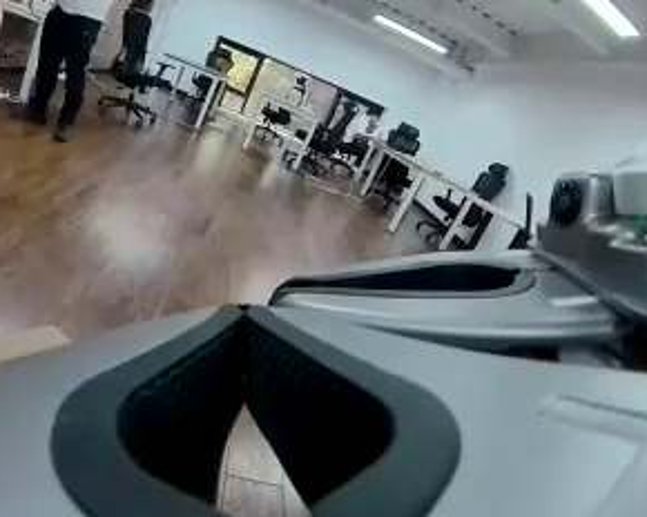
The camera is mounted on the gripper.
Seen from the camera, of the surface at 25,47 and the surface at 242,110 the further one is the surface at 242,110.
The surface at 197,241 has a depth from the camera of 5.5 ft.
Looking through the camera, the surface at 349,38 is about 14.5 ft away.
